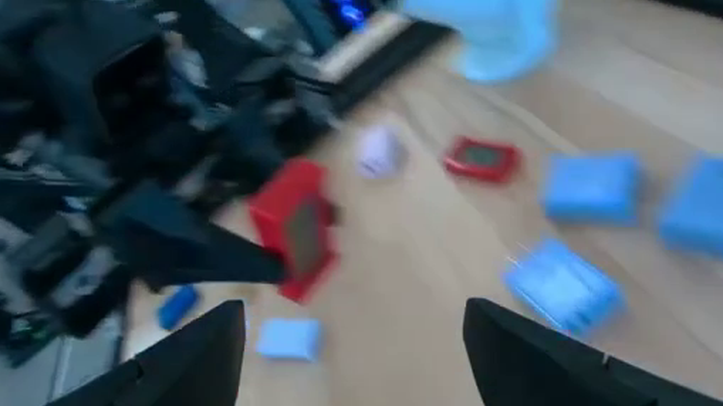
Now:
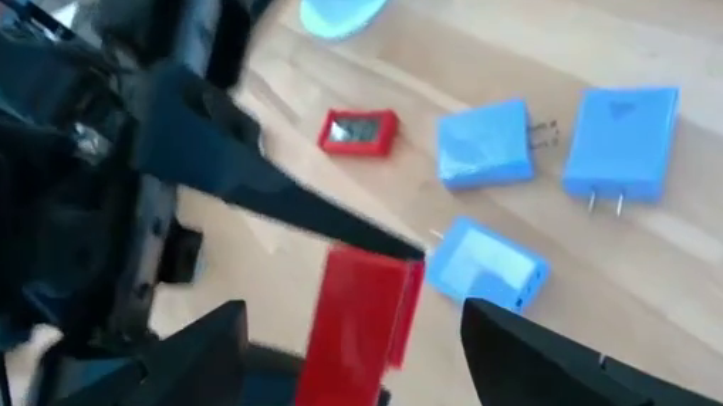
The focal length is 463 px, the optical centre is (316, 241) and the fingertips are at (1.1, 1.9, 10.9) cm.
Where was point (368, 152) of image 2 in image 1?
[484, 175]
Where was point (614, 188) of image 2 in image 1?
[703, 241]
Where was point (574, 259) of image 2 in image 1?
[650, 296]
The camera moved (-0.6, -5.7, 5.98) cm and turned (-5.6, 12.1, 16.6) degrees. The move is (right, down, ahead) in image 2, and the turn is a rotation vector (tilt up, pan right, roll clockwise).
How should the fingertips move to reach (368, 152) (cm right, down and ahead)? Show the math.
In image 1: (484, 175)
Lens distortion: small
With the camera's turn undone = (484, 175) rotated by (5.6, -12.1, -16.6) degrees = (352, 102)
Disparity in y = 102 - 152 = -50 px
Pixels from centre = 102 - 241 = -139 px
Depth = (focal length * move down - pixels from centre * move ahead) / disparity = (463 * (-5.7) - (-139) * 5.98) / (-50) = (-2639.1 - (-831.22)) / (-50) = -1807.88 / (-50) = 36.2 cm
Right of the camera = (x - centre x) * depth / focal length = (368 - 316) * 36.2 / 463 = 4.1 cm
Down from the camera = (y - centre y) * depth / focal length = (152 - 241) * 36.2 / 463 = -7.0 cm
From the fingertips = (right, down, depth) - fingertips = (4.1, -7.0, 36.2) - (1.1, 1.9, 10.9) = (3.0, -8.9, 25.3) cm
Is that point where the fingertips would close? no
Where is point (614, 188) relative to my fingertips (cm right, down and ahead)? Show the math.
In image 1: (703, 241)
Lens distortion: small
With the camera's turn undone = (703, 241) rotated by (5.6, -12.1, -16.6) degrees = (546, 114)
Disparity in y = 114 - 188 = -74 px
Pixels from centre = 114 - 241 = -127 px
Depth = (focal length * move down - pixels from centre * move ahead) / disparity = (463 * (-5.7) - (-127) * 5.98) / (-74) = (-2639.1 - (-759.46)) / (-74) = -1879.64 / (-74) = 25.4 cm
Right of the camera: about 16.5 cm
Down from the camera: about -3.0 cm
From the fingertips = (right, down, depth) - fingertips = (16.5, -3.0, 25.4) - (1.1, 1.9, 10.9) = (15.4, -4.9, 14.5) cm
Is that point where the fingertips would close? no
